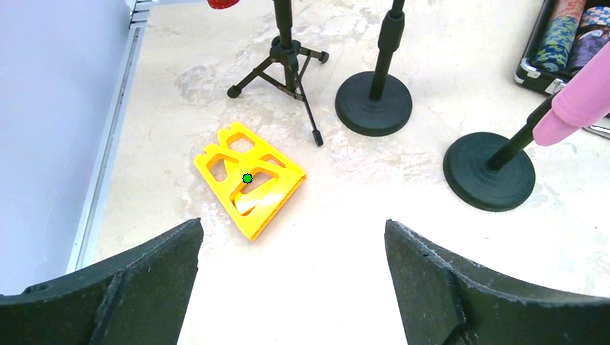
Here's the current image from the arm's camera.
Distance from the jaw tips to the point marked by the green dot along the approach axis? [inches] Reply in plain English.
In the pointing direction, the distance still to close between the jaws and the point marked by the green dot is 6.7 in.

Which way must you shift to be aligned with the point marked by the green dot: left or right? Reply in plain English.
To line up with the point marked by the green dot, the gripper must shift left.

